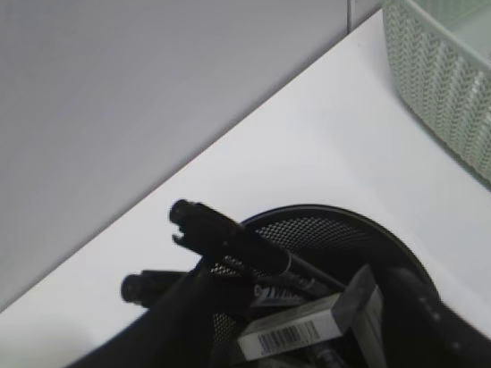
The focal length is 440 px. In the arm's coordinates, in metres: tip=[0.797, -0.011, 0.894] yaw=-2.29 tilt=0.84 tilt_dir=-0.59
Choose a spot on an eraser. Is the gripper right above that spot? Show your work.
Eraser: at (308, 323)
Spot straight below the gripper: (303, 324)
Gap right in the image ~ 0.002 m
Gap up in the image ~ 0.001 m
Image right, in the arm's axes = (cos(yaw), sin(yaw)) = (cos(-2.29), sin(-2.29)) = (-0.659, -0.752)
Image up, in the arm's axes = (-sin(yaw), cos(yaw)) = (0.752, -0.659)
Move = gap right * image right + gap up * image up = 0.002 * (-0.659, -0.752) + 0.001 * (0.752, -0.659) = (-0.001, -0.002) m
Target = tip + move = (0.797, -0.011) + (-0.001, -0.002) = (0.796, -0.013) m
Distance to move = sqrt((-0.001)**2 + (-0.002)**2) = 0.002 m
Lined up (within 0.02 m)? 0.002 < 0.02, so yes
